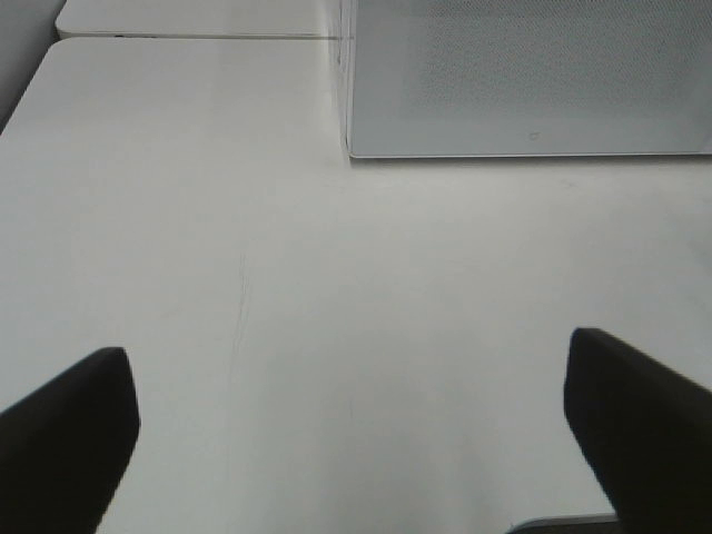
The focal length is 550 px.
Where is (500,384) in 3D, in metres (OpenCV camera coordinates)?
(0.106, 0.103, 0.400)

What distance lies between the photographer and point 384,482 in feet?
1.154

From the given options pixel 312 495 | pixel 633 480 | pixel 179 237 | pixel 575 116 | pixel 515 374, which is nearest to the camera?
pixel 633 480

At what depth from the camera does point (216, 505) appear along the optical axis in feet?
1.114

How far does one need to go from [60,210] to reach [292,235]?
21.1 cm

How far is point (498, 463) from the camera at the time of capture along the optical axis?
36.2 centimetres

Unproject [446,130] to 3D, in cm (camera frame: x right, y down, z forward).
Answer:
(8.9, -10.7, 52.6)

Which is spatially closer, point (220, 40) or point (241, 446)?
point (241, 446)

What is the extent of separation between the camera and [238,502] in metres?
0.341

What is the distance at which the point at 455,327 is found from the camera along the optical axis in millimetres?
430

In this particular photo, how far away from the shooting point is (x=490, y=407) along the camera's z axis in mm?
388

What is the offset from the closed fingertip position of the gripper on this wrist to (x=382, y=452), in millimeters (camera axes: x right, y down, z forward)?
(19, 107, 244)

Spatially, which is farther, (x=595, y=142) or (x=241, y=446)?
(x=595, y=142)

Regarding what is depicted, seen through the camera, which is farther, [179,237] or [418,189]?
[418,189]

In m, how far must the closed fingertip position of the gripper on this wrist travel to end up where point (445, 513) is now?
0.264

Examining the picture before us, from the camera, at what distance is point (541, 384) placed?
0.401 meters

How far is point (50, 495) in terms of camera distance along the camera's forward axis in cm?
8.9

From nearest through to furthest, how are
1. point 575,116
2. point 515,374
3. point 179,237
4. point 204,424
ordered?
point 204,424, point 515,374, point 179,237, point 575,116

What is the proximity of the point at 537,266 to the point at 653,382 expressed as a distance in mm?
396

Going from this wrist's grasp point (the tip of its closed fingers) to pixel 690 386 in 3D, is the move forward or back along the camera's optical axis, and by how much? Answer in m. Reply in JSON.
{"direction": "back", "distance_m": 0.030}

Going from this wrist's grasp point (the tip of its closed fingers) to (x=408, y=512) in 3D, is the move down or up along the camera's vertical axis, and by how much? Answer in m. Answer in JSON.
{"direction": "down", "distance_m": 0.134}

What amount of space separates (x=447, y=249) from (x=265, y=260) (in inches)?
6.28

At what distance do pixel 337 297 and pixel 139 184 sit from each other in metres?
0.230

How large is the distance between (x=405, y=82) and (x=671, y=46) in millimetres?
231

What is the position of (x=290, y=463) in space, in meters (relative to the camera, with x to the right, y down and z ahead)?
(-0.041, 0.143, 0.358)

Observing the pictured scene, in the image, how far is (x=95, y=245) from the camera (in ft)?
1.556

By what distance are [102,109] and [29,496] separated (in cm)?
59.2
